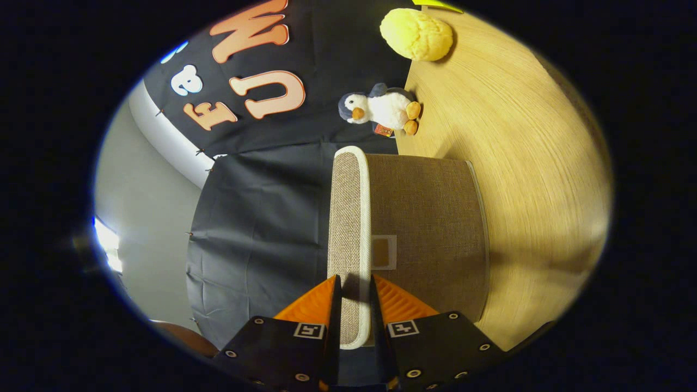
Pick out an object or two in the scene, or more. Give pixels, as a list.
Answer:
- wooden desk (523, 163)

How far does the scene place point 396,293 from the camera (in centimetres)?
10.7

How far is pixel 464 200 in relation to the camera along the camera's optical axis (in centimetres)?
20.1

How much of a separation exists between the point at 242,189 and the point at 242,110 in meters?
0.581

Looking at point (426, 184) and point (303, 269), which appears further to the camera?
point (303, 269)

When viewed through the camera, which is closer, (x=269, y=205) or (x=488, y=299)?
(x=488, y=299)

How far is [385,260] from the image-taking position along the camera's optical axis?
0.170m

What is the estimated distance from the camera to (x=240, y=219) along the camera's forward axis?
3.028ft

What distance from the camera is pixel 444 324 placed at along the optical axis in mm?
60

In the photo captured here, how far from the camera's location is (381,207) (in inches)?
7.48

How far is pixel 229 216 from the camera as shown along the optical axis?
935 mm

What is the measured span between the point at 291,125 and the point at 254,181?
470mm

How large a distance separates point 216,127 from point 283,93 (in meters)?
0.568

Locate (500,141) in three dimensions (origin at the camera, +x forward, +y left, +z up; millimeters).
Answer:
(159, -187, 91)

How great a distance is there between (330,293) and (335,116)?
0.916m

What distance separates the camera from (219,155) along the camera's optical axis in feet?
3.764

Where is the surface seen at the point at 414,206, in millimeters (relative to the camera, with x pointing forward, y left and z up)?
(193, -68, -4)
